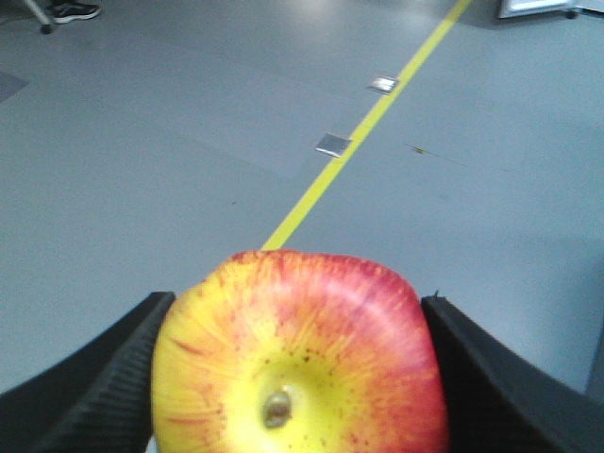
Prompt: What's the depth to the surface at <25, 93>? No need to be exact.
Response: 7ft

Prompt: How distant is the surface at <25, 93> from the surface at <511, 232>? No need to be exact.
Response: 7ft

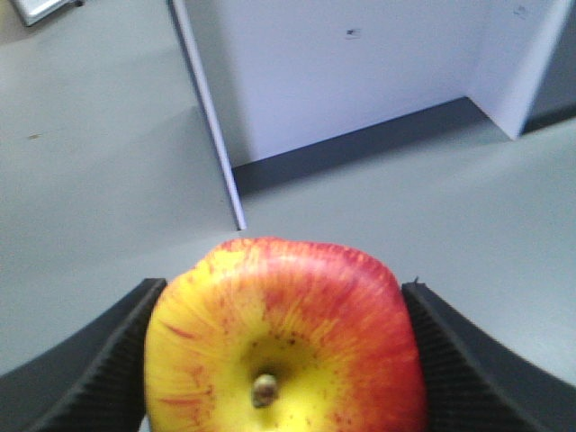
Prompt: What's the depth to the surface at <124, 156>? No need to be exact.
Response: 6ft

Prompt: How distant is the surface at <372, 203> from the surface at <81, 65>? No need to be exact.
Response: 6ft

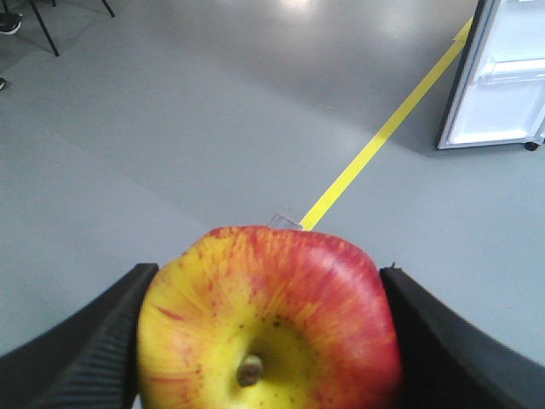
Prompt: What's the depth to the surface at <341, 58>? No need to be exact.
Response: 7ft

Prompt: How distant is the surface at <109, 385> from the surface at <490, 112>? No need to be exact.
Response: 5ft

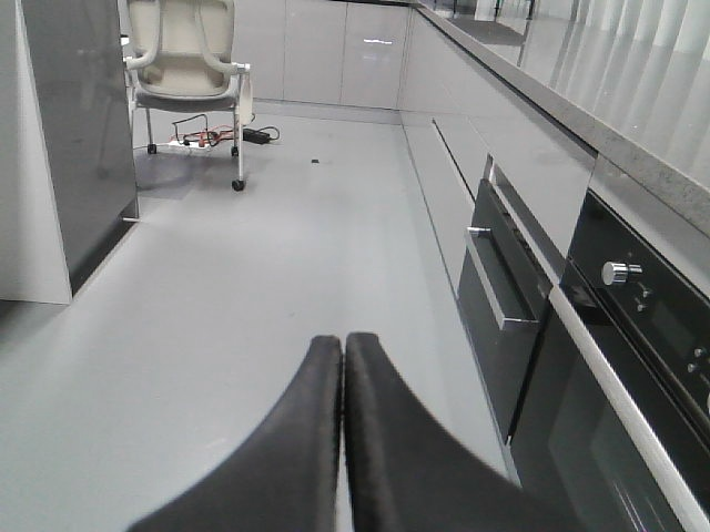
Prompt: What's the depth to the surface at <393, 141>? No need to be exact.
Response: 12ft

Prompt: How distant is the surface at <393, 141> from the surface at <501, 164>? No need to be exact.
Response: 7ft

